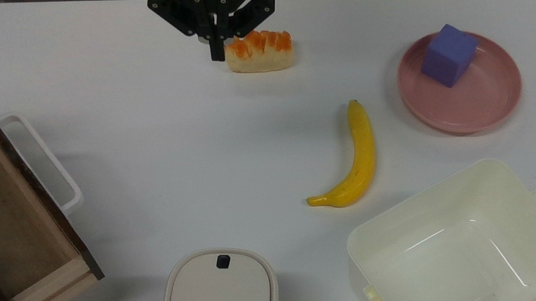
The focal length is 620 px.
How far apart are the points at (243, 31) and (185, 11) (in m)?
0.06
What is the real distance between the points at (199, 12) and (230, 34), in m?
0.05
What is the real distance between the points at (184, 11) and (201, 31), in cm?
2.8
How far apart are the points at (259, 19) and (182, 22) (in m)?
0.08
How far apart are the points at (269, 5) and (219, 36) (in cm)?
7.1
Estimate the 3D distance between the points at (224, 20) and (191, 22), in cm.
4.3
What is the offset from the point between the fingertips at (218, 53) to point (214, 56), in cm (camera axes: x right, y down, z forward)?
-0.3, 0.7, -1.3
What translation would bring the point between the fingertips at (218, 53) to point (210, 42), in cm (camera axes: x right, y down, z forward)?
-0.4, -0.3, -3.4
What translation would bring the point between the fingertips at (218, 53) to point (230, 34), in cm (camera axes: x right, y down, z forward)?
1.9, -1.0, -3.9
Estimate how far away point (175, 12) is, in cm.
63.5
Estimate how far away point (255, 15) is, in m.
0.64
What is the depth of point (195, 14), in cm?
62.5
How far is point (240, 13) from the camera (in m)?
0.66
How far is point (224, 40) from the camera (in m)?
0.68
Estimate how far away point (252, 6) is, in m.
0.63
